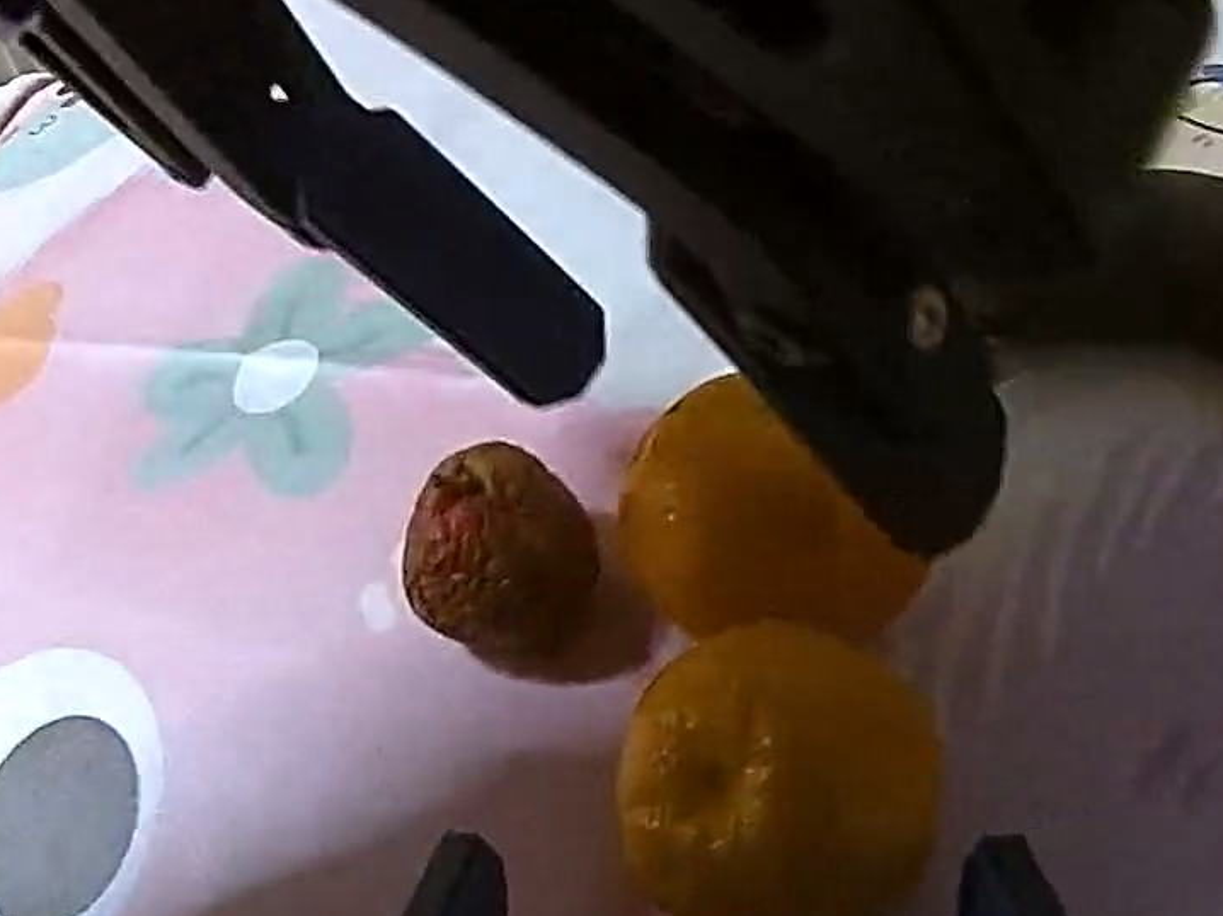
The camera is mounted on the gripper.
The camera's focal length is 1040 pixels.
how wide would u say the lychee is
No need to be exact. 3 cm
